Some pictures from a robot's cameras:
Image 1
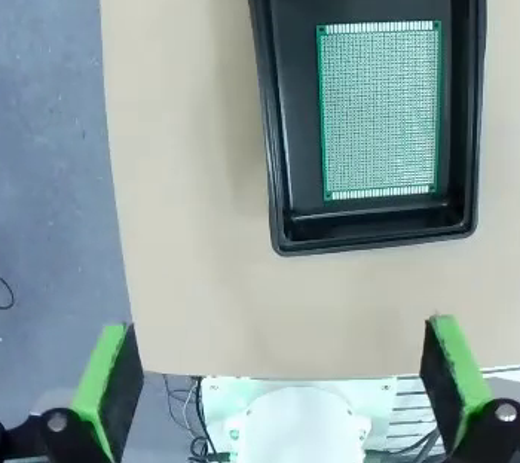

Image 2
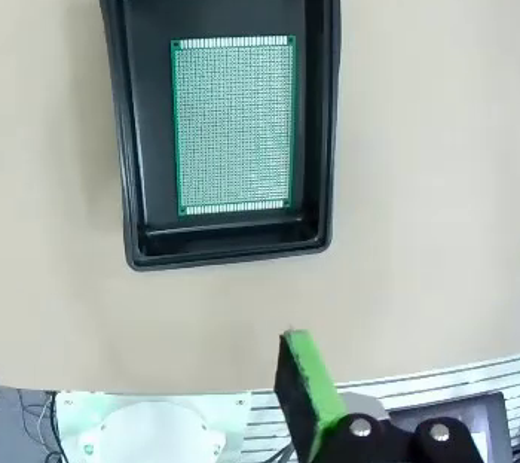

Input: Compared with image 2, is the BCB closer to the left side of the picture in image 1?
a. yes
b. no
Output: b
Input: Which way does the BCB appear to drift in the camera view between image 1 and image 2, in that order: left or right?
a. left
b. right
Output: a
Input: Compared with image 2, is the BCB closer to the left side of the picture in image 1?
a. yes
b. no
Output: b
